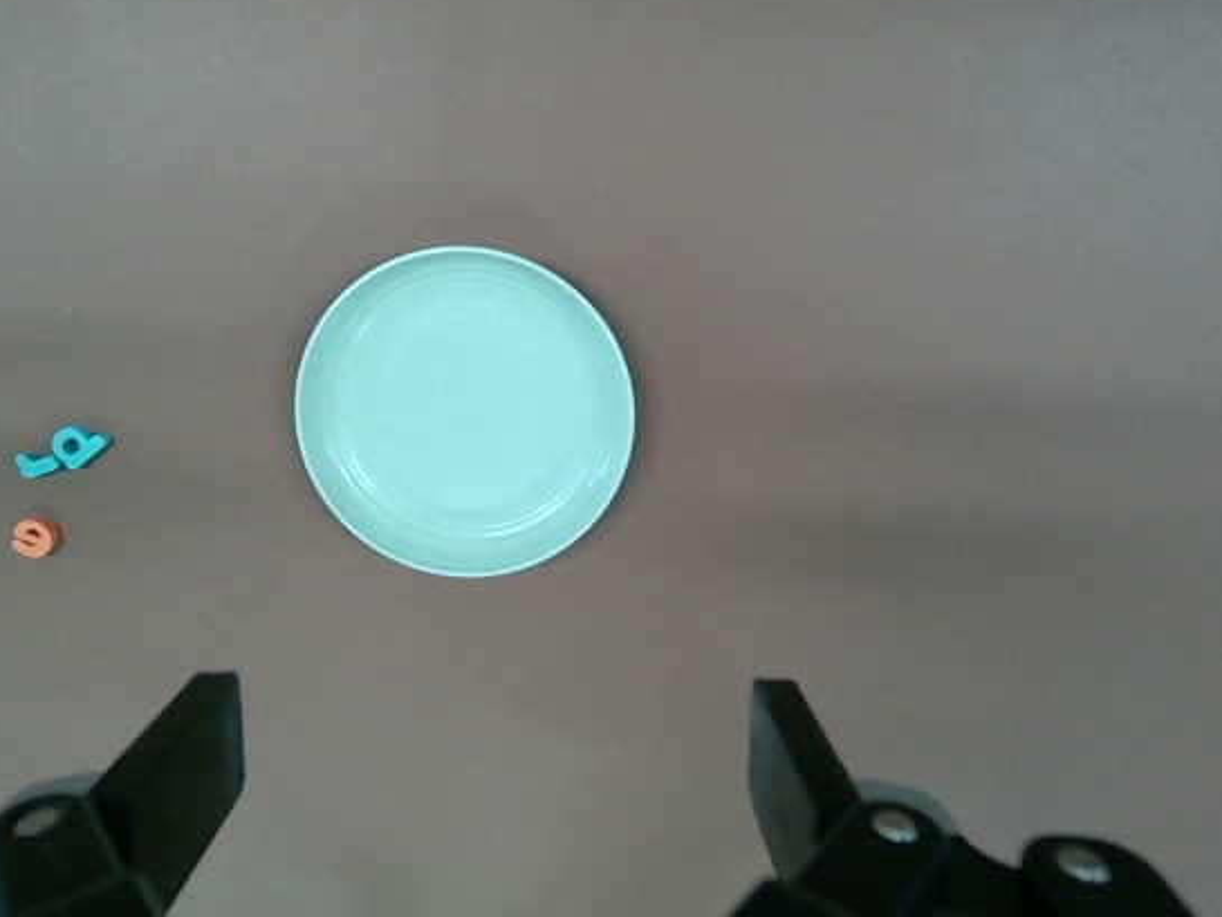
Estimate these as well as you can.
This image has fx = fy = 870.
- the blue plate distance from viewpoint: 20.4 inches
- estimated width of the blue plate: 7.7 inches
